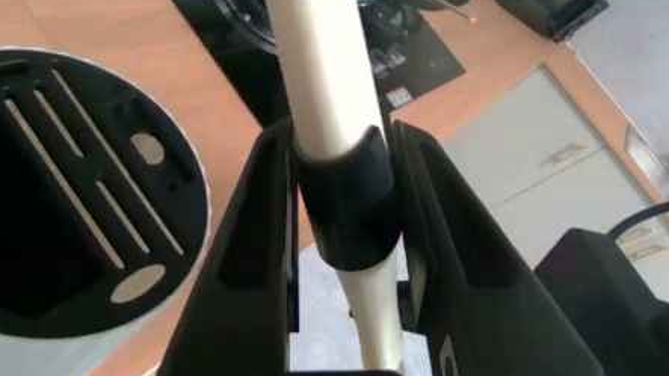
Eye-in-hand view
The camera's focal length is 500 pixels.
The surface at [627, 68] and the surface at [561, 154] are forty-seven centimetres apart.
Between the surface at [197, 186] and the surface at [414, 58], the distance is eighty-three centimetres.
Between the surface at [325, 354] and the surface at [197, 186], the lens is nearest to the surface at [197, 186].
